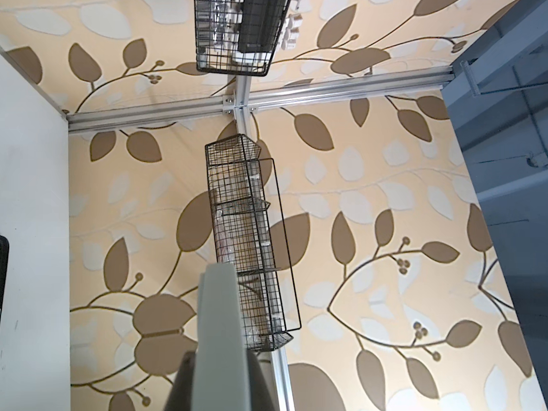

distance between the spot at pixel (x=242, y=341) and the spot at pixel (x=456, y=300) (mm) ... 830
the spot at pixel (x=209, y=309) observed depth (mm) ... 85
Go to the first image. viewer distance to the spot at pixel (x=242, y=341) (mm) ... 81
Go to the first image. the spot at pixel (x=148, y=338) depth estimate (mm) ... 670
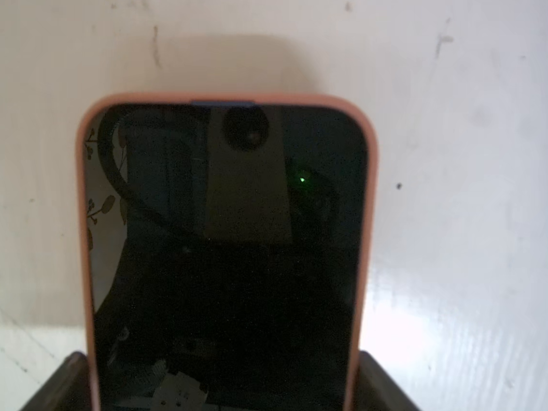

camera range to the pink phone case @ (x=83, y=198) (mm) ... 73
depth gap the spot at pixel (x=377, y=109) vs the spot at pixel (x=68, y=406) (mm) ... 23
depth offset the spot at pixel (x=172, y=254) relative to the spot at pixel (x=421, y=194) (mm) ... -27
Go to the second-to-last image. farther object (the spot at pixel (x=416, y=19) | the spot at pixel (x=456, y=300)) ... spot at pixel (x=456, y=300)
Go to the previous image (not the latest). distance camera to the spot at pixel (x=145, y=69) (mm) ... 609
